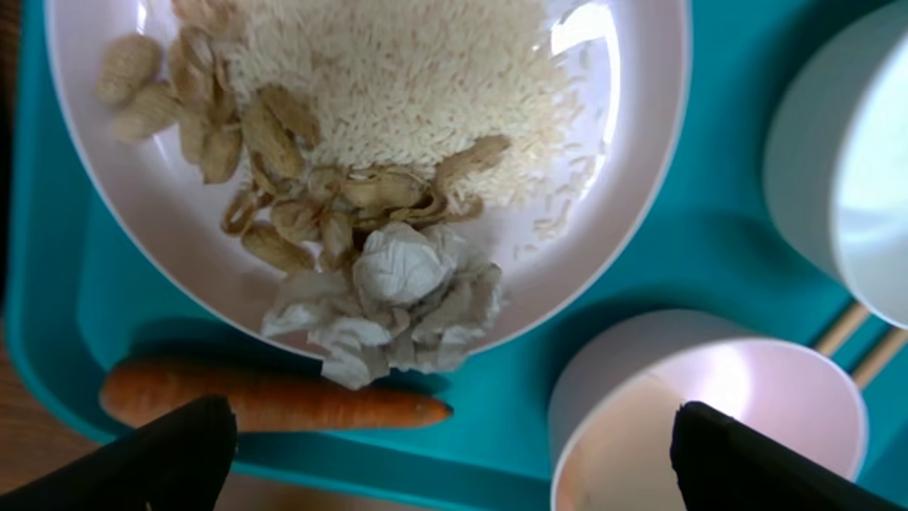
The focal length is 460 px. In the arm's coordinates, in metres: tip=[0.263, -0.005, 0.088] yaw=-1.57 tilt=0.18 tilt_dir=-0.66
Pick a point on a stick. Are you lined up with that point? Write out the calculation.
Stick: at (884, 352)
Going straight down, the gripper lands at: (435, 317)
Offset right in the picture ≈ 0.213 m
Offset up in the picture ≈ -0.047 m
Picture right, in the arm's axes = (cos(yaw), sin(yaw)) = (cos(-1.57), sin(-1.57)) = (0.001, -1.000)
Picture up, in the arm's axes = (-sin(yaw), cos(yaw)) = (1.000, 0.001)
Move = offset right × picture right + offset up × picture up = 0.213 × (0.001, -1.000) + (-0.047) × (1.000, 0.001) = (-0.047, -0.213) m
New position = tip + move = (0.263, -0.005) + (-0.047, -0.213) = (0.216, -0.218) m
Distance to move = √((-0.047)² + (-0.213)²) = 0.218 m
Lined up (within 0.02 m)? 0.218 ≥ 0.02, so no
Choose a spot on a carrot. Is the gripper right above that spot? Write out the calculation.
Carrot: at (281, 402)
Going straight down, the gripper lands at: (435, 317)
Offset right in the picture ≈ -0.057 m
Offset up in the picture ≈ -0.045 m
Picture right, in the arm's axes = (cos(yaw), sin(yaw)) = (cos(-1.57), sin(-1.57)) = (0.001, -1.000)
Picture up, in the arm's axes = (-sin(yaw), cos(yaw)) = (1.000, 0.001)
Move = offset right × picture right + offset up × picture up = -0.057 × (0.001, -1.000) + (-0.045) × (1.000, 0.001) = (-0.045, 0.057) m
New position = tip + move = (0.263, -0.005) + (-0.045, 0.057) = (0.218, 0.052) m
Distance to move = √((-0.045)² + 0.057²) = 0.073 m
Lined up (within 0.02 m)? 0.073 ≥ 0.02, so no
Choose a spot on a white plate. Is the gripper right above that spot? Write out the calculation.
White plate: at (619, 36)
Going straight down, the gripper lands at: (435, 317)
Offset right in the picture ≈ 0.063 m
Offset up in the picture ≈ 0.083 m
Picture right, in the arm's axes = (cos(yaw), sin(yaw)) = (cos(-1.57), sin(-1.57)) = (0.001, -1.000)
Picture up, in the arm's axes = (-sin(yaw), cos(yaw)) = (1.000, 0.001)
Move = offset right × picture right + offset up × picture up = 0.063 × (0.001, -1.000) + 0.083 × (1.000, 0.001) = (0.083, -0.063) m
New position = tip + move = (0.263, -0.005) + (0.083, -0.063) = (0.346, -0.068) m
Distance to move = √(0.083² + (-0.063)²) = 0.104 m
Lined up (within 0.02 m)? 0.104 ≥ 0.02, so no
